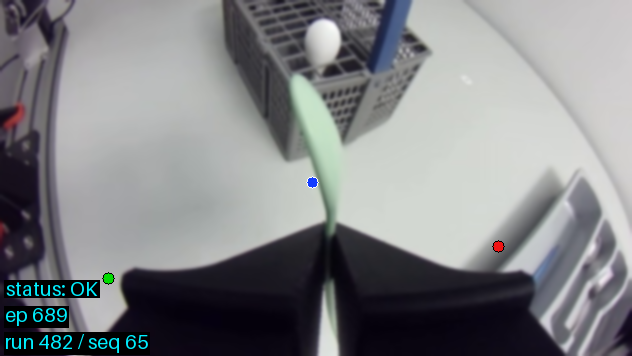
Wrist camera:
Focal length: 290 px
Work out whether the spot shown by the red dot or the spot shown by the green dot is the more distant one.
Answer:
The spot shown by the red dot.
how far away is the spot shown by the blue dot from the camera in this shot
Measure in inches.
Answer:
11.9 inches.
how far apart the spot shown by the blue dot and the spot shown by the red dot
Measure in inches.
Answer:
9.4 inches.
